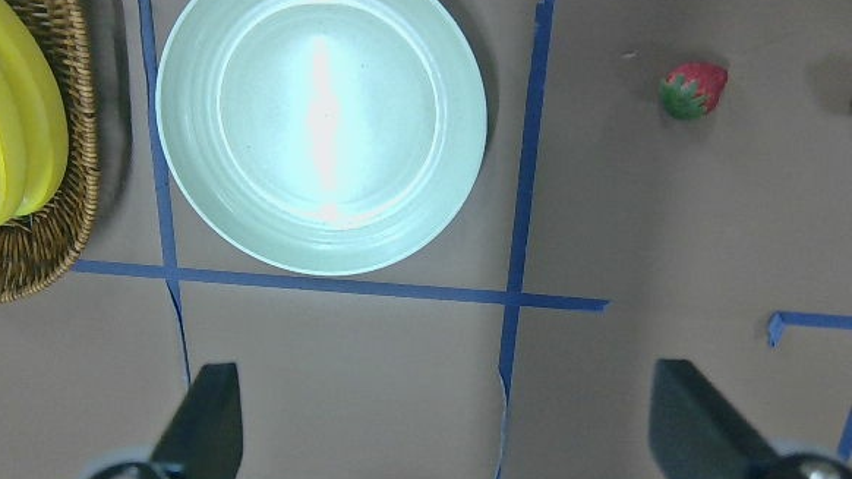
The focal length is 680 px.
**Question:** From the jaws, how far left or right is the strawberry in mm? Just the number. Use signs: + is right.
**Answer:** 144

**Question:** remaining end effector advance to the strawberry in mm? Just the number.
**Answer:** 231

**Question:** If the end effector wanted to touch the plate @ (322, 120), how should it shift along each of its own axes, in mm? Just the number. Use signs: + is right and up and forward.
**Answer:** -62, 38, 274

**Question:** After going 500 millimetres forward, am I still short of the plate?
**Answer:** no

